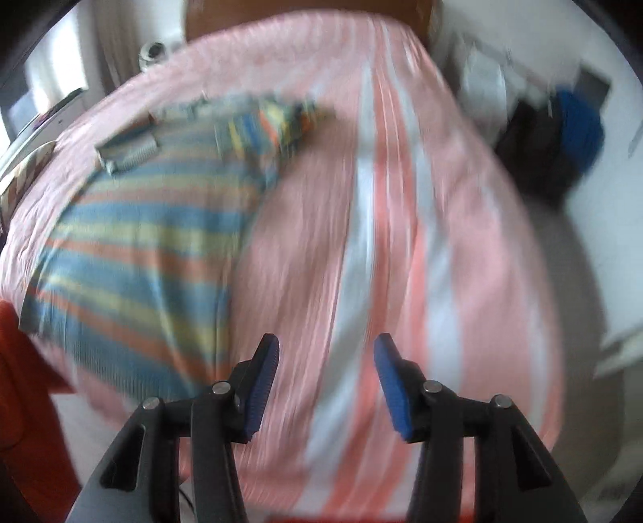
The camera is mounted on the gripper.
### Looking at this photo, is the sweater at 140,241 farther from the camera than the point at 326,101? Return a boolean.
False

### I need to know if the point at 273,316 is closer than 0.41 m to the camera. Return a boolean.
True

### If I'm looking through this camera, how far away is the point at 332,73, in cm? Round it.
It's about 52 cm away.

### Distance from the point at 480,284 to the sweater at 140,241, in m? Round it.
About 0.36 m apart.

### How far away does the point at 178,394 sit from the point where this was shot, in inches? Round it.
The camera is 6 in from the point at 178,394.

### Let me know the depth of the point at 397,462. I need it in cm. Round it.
I'd say 14 cm.

